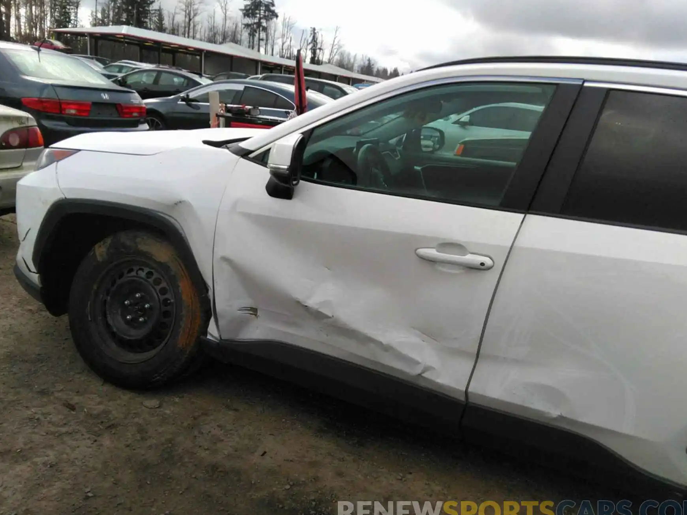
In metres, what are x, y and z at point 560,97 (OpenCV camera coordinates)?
(0.80, -0.59, 2.07)

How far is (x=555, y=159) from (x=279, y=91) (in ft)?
28.2

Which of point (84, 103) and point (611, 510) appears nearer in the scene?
point (611, 510)

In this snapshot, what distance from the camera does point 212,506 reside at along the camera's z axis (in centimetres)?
221

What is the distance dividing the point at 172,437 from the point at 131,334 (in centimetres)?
58

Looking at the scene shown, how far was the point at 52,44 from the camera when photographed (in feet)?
104

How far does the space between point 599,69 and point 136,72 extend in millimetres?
15717

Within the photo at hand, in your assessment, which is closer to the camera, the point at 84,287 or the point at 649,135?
the point at 649,135

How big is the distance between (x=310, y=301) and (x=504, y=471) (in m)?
1.23

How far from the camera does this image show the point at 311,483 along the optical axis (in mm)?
2381

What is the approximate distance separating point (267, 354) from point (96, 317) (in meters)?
1.00

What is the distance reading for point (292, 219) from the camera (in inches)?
93.6

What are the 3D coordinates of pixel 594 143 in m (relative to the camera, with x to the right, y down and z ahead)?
(0.90, -0.41, 2.00)

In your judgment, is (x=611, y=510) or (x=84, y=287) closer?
(x=611, y=510)

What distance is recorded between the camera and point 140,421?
107 inches

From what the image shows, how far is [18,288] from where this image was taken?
408 cm

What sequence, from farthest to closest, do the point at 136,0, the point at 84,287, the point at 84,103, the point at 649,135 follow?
the point at 136,0
the point at 84,103
the point at 84,287
the point at 649,135

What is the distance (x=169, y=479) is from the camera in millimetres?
2344

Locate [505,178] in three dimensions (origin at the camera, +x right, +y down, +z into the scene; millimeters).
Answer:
(612, -296, 2112)

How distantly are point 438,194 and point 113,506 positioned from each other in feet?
5.74

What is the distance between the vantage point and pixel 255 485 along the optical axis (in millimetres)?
2345

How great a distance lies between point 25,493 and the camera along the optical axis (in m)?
2.20

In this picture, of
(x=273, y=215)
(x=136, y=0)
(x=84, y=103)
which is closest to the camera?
(x=273, y=215)
